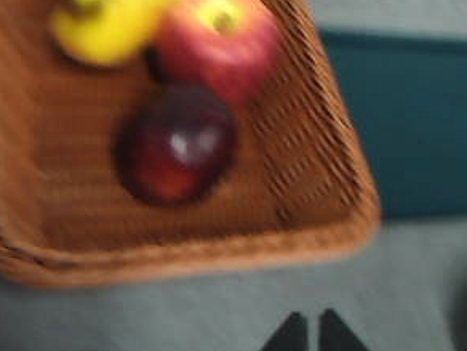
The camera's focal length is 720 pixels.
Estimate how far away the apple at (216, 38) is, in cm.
39.7
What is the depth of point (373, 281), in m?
0.433
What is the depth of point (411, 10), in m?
0.605
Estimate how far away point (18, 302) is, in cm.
35.0
